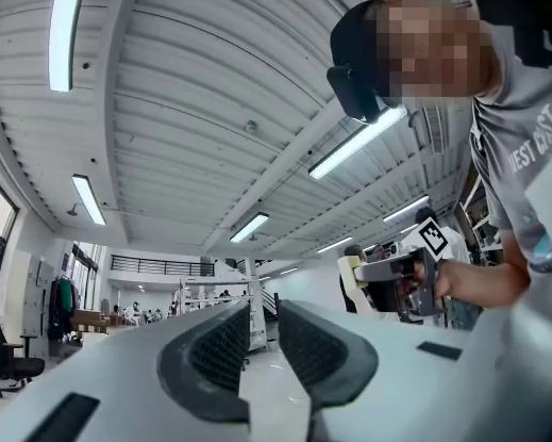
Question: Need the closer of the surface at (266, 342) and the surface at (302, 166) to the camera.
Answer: The surface at (302, 166)

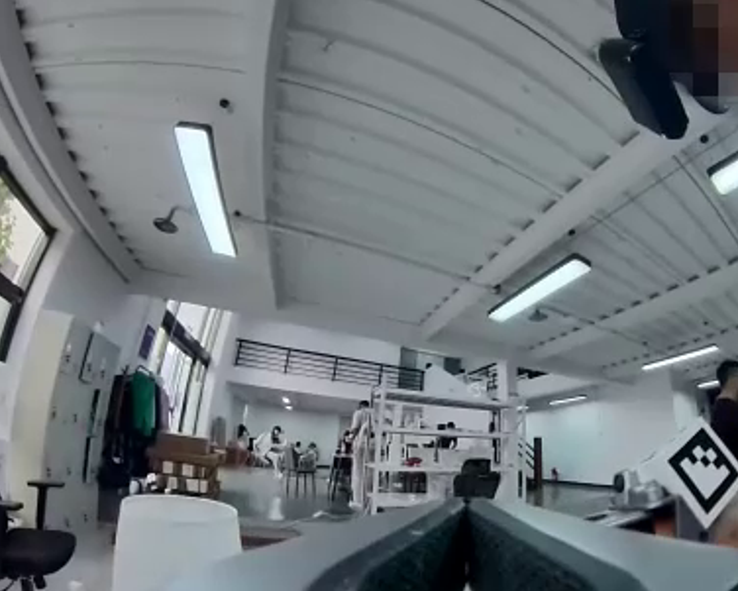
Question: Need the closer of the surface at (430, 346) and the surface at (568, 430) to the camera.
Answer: The surface at (430, 346)

